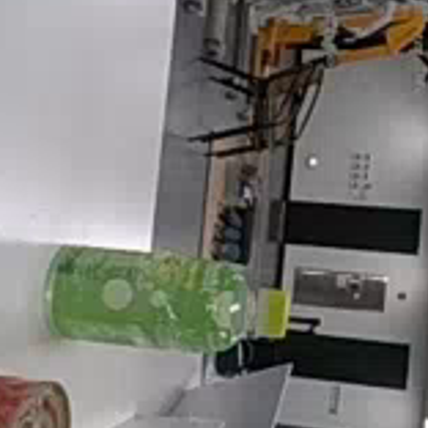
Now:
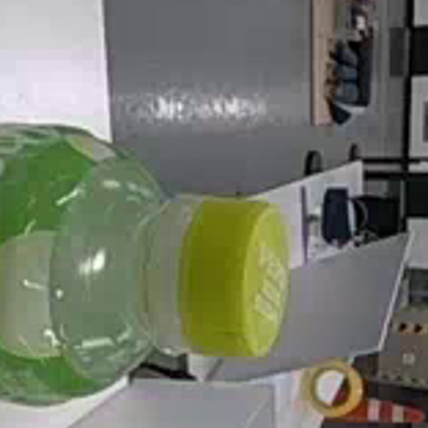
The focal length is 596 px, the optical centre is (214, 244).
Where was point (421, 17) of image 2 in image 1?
[296, 194]
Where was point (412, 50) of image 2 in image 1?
[287, 221]
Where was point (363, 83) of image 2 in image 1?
[245, 244]
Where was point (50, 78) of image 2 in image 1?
[134, 232]
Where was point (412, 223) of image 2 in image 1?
[278, 379]
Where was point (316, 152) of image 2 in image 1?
hidden
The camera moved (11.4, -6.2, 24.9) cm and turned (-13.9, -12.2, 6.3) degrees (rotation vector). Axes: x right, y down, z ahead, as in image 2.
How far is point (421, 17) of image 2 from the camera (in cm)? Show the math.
Same point in image 1: (296, 194)
Lens distortion: small
With the camera's turn undone = (296, 194) rotated by (13.9, 12.2, -6.3) degrees = (425, 17)
Disparity in x = 425 − 421 = 4 px, too small to triangulate
Estimated depth ≈ 985.2 cm
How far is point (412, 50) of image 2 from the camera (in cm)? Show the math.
Same point in image 1: (287, 221)
Lens distortion: small
With the camera's turn undone = (287, 221) rotated by (13.9, 12.2, -6.3) degrees = (416, 50)
Disparity in x = 416 − 412 = 4 px, too small to triangulate
Estimated depth ≈ 1000.3 cm
